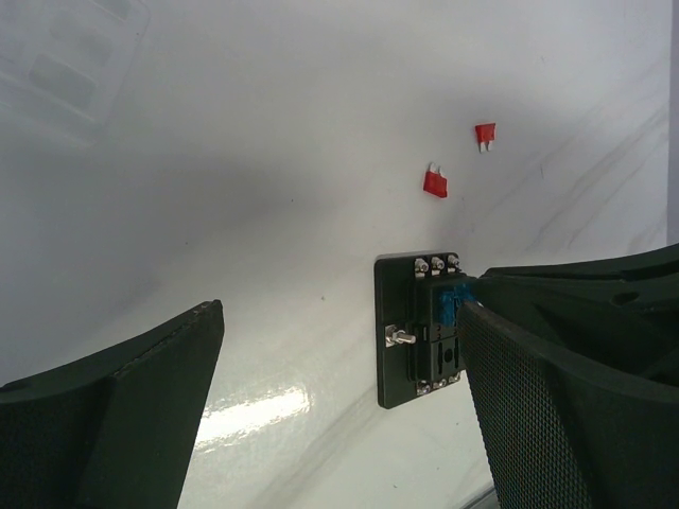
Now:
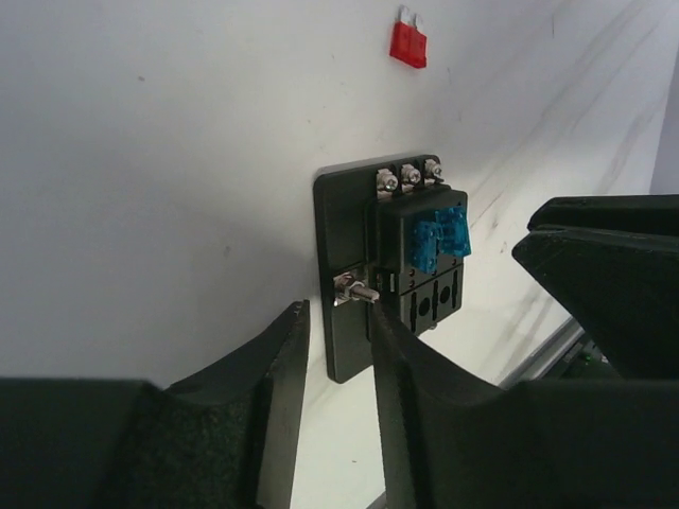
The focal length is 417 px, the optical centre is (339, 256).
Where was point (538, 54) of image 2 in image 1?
[532, 188]
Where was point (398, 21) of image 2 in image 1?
[428, 171]
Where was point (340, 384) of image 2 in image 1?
[387, 409]
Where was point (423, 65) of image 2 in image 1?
[445, 196]
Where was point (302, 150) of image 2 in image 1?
[369, 244]
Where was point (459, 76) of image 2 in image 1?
[471, 203]
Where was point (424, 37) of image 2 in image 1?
[445, 179]
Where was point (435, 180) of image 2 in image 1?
[455, 269]
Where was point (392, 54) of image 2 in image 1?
[424, 189]
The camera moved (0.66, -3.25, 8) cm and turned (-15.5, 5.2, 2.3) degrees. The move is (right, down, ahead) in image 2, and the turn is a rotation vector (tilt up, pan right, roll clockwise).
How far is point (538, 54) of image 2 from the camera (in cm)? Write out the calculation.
Same point in image 1: (532, 188)
Lens distortion: small
Corrected for the turn = (532, 188) rotated by (15.5, -5.2, -2.3) degrees = (497, 61)
Parallax in x = 497 - 538 = -41 px
Pixels from centre = 497 - 339 = 158 px
Depth = (focal length * move right - pixels from centre * move ahead) / parallax = (417 * 0.66 - 158 * 8) / (-41) = (275.22 - 1264) / (-41) = -988.78 / (-41) = 24.1 cm
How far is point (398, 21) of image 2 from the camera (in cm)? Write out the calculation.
Same point in image 1: (428, 171)
Lens distortion: small
Corrected for the turn = (428, 171) rotated by (15.5, -5.2, -2.3) degrees = (390, 43)
Parallax in y = 43 - 21 = 22 px
Pixels from centre = 43 - 256 = -213 px
Depth = (focal length * move down - pixels from centre * move ahead) / parallax = (417 * (-3.25) - (-213) * 8) / 22 = (-1355.25 - (-1704)) / 22 = 348.75 / 22 = 15.9 cm
